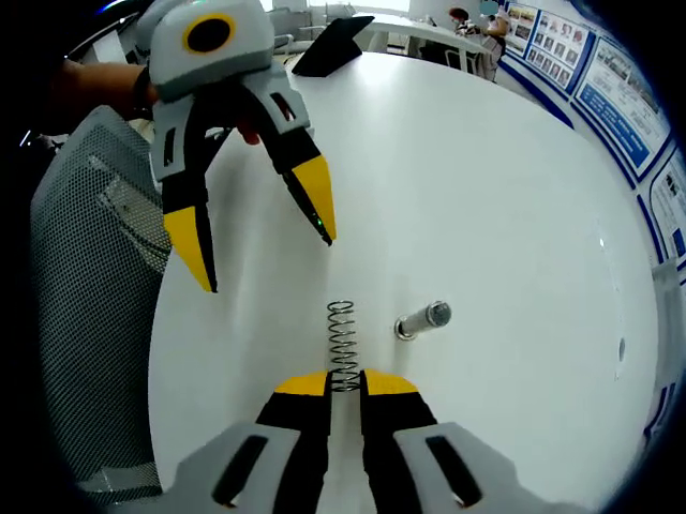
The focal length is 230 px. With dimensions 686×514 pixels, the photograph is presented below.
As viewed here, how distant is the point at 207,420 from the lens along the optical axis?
11.5cm

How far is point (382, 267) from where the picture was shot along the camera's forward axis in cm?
16.3

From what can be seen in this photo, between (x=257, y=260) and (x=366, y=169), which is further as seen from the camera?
(x=366, y=169)

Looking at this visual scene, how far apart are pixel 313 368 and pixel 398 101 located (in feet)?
1.130

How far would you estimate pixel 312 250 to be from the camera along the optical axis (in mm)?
167

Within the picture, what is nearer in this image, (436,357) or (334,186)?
(436,357)

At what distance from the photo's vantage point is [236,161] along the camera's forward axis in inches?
8.15

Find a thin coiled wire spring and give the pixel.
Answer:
(341,337)

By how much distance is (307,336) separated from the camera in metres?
0.144

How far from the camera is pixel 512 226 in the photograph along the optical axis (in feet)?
0.597

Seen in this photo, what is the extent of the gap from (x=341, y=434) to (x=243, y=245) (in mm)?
158

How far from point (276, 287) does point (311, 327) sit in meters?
0.038

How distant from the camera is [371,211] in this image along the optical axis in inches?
7.13

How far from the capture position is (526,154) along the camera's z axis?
0.237 meters

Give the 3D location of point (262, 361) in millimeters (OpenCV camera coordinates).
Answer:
(-58, 66, 136)

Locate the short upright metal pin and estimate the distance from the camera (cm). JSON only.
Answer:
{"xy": [423, 319], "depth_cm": 9.9}

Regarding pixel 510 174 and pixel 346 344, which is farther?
pixel 510 174

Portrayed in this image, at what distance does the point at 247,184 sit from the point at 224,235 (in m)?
0.056

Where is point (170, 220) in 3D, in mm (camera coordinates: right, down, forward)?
(-93, -23, 92)
